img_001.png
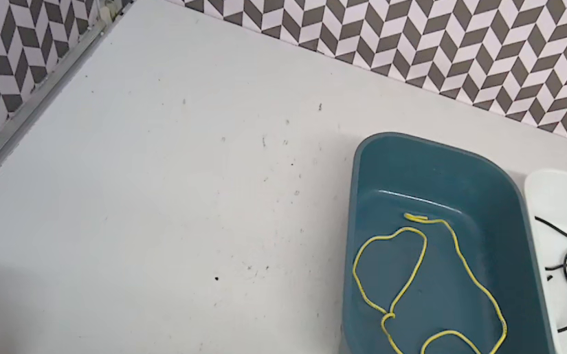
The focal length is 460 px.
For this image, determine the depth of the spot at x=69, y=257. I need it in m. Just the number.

0.392

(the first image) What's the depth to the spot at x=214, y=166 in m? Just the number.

0.493

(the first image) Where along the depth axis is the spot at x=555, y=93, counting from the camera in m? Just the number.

0.612

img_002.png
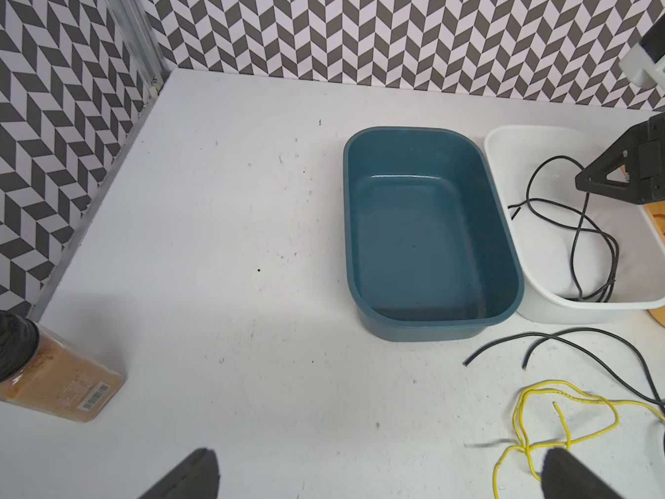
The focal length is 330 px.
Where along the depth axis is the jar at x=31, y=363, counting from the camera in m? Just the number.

0.238

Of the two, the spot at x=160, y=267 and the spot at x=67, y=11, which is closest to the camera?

spot at x=160, y=267

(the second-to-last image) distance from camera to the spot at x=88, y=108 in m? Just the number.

0.525

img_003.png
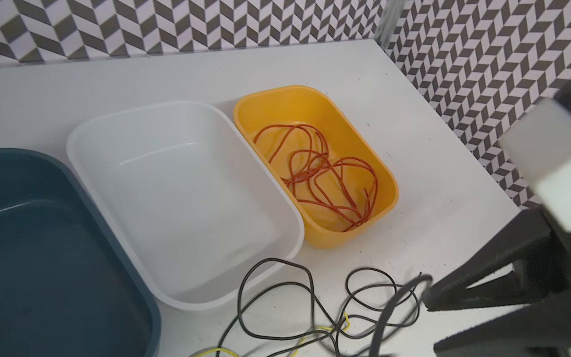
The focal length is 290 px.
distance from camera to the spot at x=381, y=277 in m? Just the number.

0.404

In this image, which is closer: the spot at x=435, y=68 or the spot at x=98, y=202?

spot at x=98, y=202

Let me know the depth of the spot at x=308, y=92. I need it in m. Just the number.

0.516

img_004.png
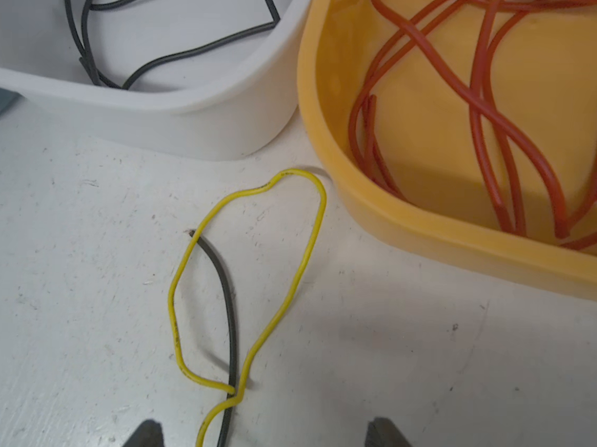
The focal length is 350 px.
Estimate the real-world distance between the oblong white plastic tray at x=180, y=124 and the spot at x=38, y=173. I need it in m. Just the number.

0.127

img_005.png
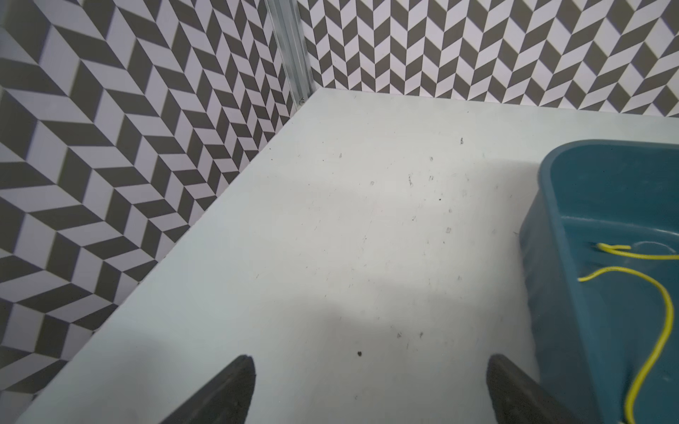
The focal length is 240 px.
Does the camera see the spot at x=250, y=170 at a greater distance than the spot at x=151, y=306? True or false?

true

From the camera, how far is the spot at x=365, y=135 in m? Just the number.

0.350

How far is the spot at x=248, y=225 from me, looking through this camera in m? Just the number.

0.260

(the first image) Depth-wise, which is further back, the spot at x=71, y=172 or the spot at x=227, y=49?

spot at x=227, y=49

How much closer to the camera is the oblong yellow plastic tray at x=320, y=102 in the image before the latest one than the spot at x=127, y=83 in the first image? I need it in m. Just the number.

0.450

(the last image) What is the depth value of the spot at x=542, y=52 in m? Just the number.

0.331

